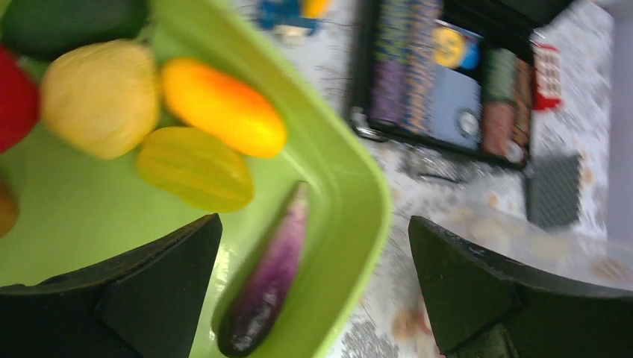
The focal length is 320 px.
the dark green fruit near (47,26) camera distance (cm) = 21.7
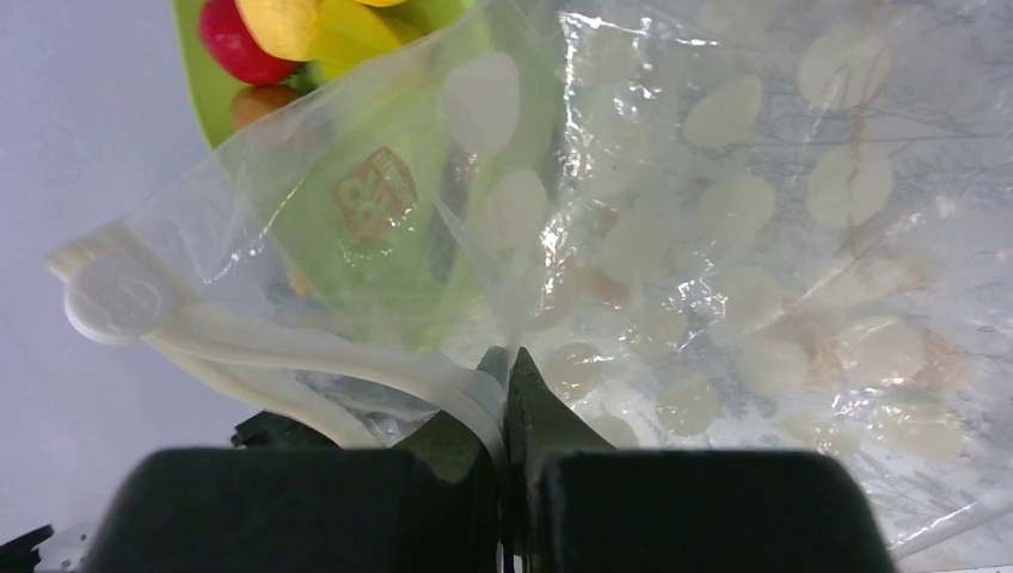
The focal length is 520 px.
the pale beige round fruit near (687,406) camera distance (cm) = 27.6
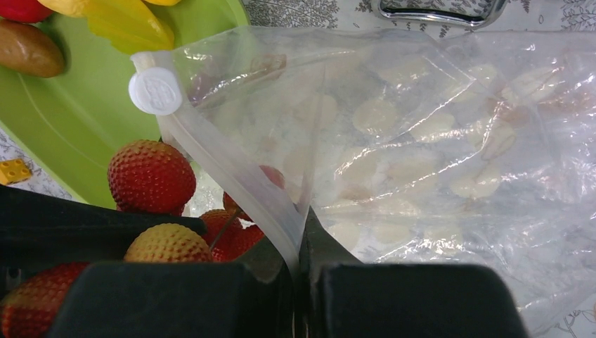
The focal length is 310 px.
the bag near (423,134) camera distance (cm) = 29.2
